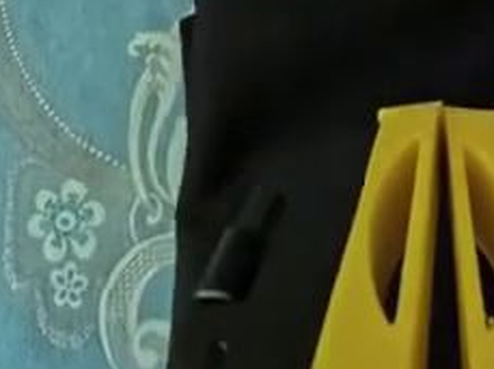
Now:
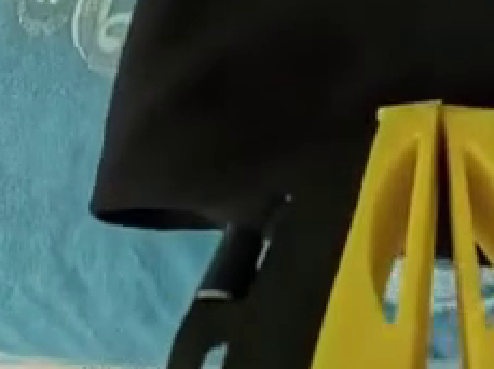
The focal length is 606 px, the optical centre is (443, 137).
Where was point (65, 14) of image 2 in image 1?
[90, 321]
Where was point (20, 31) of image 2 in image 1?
[45, 344]
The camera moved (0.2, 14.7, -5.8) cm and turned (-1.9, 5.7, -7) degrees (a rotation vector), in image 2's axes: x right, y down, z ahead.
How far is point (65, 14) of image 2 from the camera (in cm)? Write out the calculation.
In image 1: (90, 321)
Lens distortion: too large to triangulate
Depth by eye: about 34.0 cm
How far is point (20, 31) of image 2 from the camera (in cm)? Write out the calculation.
In image 1: (45, 344)
Lens distortion: too large to triangulate
Depth by eye: about 33.1 cm
